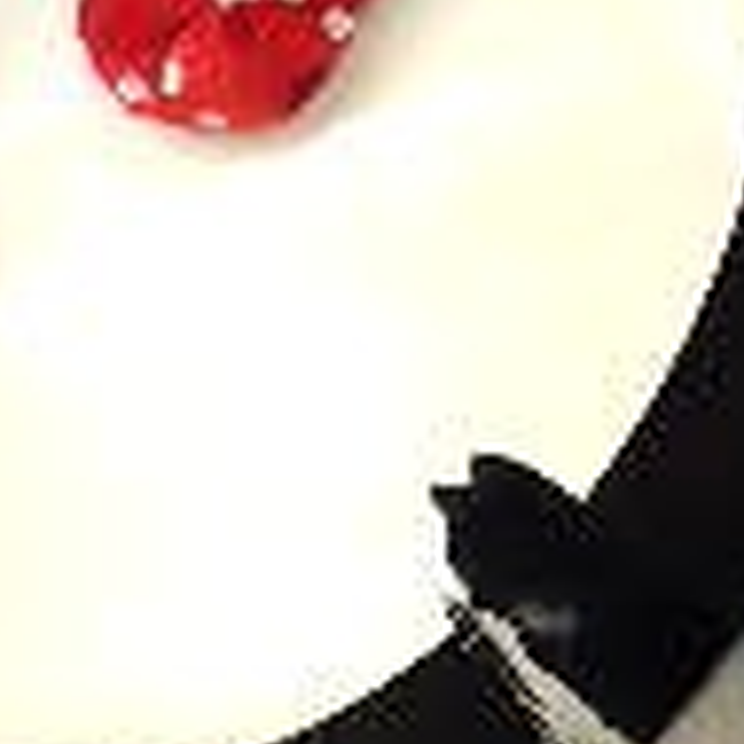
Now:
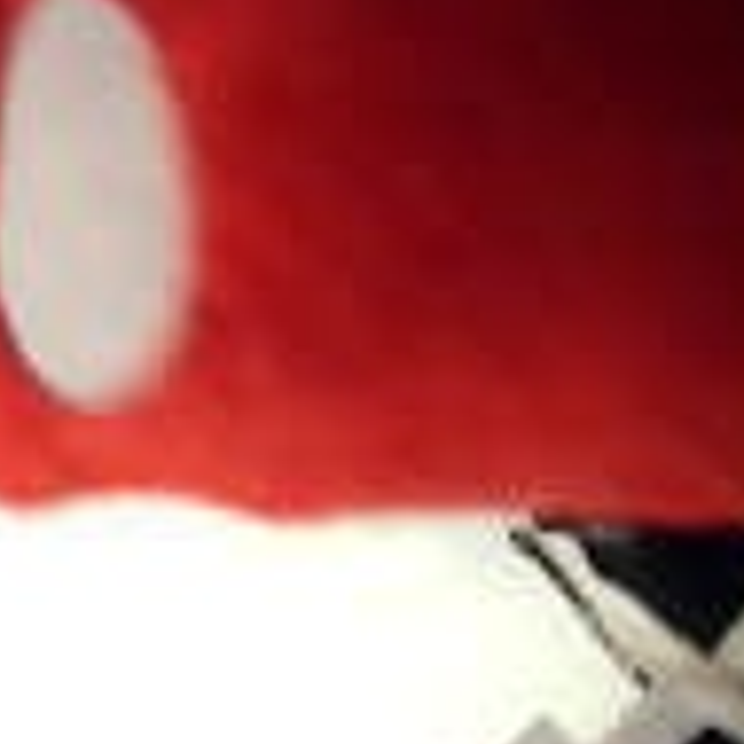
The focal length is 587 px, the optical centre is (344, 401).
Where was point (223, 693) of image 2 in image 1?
[156, 327]
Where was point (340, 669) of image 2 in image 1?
[210, 300]
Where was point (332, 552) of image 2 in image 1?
[207, 235]
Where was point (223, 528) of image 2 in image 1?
[165, 229]
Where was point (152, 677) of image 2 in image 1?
[122, 325]
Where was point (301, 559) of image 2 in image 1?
[195, 240]
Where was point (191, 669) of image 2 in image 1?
[142, 314]
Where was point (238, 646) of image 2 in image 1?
[166, 293]
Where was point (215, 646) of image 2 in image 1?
[155, 295]
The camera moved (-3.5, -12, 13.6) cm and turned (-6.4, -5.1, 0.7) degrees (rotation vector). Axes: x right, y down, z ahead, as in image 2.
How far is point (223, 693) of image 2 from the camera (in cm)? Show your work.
Match in image 1: (156, 327)
Lens distortion: too large to triangulate
Depth ~ 11.2 cm
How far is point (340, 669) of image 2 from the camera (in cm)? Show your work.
Match in image 1: (210, 300)
Lens distortion: too large to triangulate
Depth ~ 10.4 cm
